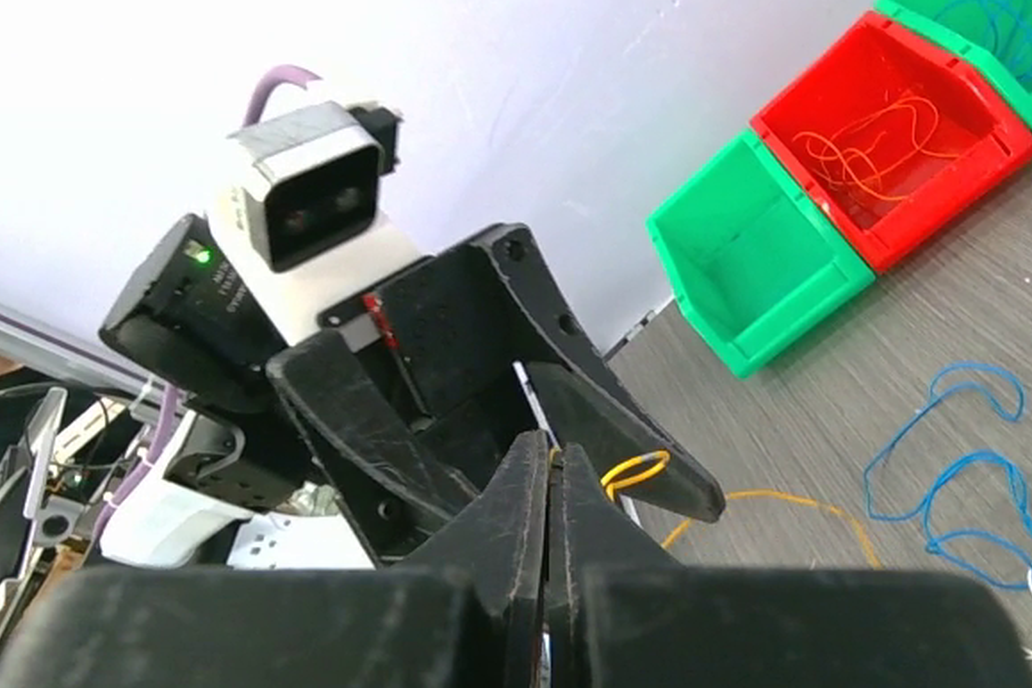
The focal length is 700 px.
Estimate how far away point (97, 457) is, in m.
0.625
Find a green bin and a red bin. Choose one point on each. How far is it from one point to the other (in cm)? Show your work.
Green bin: pixel (760, 268), depth ≈ 60.3 cm
Red bin: pixel (893, 134), depth ≈ 55.0 cm
Difference in the image plane ≈ 13.6 cm
Depth difference = 60.3 - 55.0 = 5.3 cm
Straight-line distance = sqrt(difference in the image plane^2 + depth difference^2) = sqrt(13.6^2 + 5.3^2) = 14.6 cm
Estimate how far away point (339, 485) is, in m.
0.215
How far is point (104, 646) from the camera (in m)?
0.032
